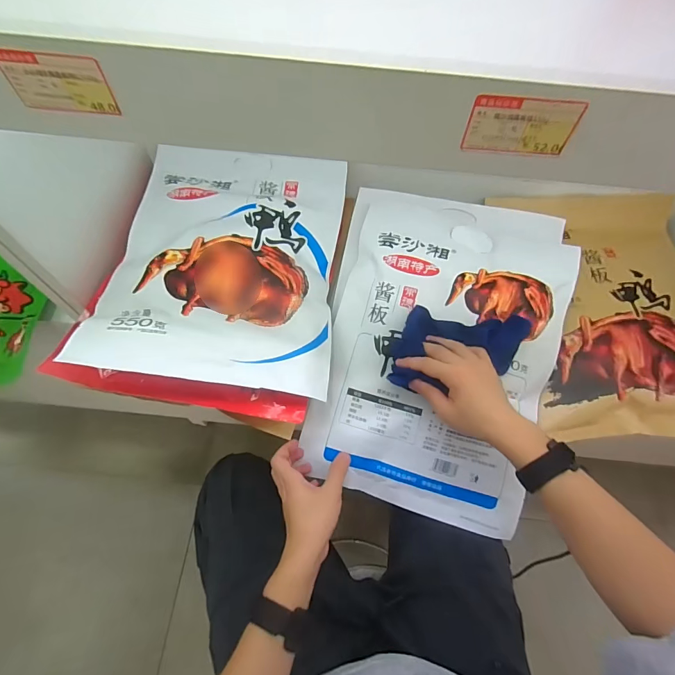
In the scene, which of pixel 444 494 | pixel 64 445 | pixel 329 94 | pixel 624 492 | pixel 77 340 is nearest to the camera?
pixel 77 340

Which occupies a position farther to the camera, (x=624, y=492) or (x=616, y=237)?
(x=624, y=492)

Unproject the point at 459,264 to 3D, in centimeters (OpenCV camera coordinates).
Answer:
(17.2, -10.4, 55.1)

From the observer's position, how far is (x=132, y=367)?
45.7 centimetres

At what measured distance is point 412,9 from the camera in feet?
2.144

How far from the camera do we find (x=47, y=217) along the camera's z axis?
0.521 metres

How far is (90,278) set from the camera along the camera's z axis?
618 millimetres

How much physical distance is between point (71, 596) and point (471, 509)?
43.92 inches

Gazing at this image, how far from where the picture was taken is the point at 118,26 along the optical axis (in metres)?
0.548

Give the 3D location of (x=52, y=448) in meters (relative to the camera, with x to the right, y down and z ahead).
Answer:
(-0.859, 0.334, 1.175)

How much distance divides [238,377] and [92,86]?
297 mm

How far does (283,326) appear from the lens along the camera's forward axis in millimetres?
513

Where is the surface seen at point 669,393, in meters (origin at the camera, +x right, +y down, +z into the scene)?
(0.453, 0.076, 0.532)

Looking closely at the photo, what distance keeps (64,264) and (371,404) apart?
1.591 feet

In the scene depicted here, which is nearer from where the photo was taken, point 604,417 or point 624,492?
point 604,417

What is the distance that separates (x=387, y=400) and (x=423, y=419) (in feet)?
0.174

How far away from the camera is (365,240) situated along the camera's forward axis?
1.880ft

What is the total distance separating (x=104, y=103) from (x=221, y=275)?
10.80 inches

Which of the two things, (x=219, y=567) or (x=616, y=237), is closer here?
(x=219, y=567)

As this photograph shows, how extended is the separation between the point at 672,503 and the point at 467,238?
4.232 ft

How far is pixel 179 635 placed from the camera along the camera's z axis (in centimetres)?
91.2

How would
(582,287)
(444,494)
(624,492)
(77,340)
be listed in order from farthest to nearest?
(624,492)
(582,287)
(444,494)
(77,340)

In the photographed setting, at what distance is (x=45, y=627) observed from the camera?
3.397 ft
